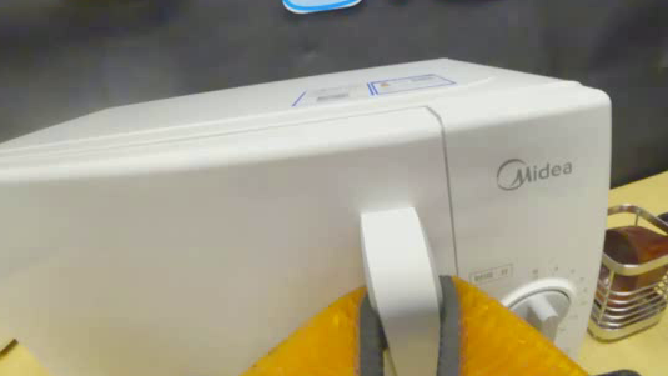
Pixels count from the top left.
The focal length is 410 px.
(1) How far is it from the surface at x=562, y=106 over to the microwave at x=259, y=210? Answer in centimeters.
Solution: 12.2 cm
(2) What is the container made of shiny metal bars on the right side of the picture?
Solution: It is a small metal wire basket.
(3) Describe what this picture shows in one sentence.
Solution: A gripper with orange fingers is around the handle of a white Midea microwave, with a metal wire basket beside it on a light yellowish table.
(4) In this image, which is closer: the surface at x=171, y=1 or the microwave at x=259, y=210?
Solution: the microwave at x=259, y=210
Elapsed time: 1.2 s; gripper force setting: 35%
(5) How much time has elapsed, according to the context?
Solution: 1.2 s
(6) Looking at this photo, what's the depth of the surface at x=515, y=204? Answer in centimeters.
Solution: 14.6 cm
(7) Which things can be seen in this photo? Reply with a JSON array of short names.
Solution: ["microwave", "orange gripper fingers", "metal wire basket", "reddish-brown object", "table", "dark backdrop"]
